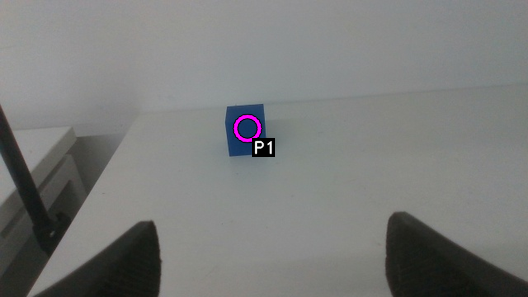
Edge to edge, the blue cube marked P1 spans 49 millimetres.
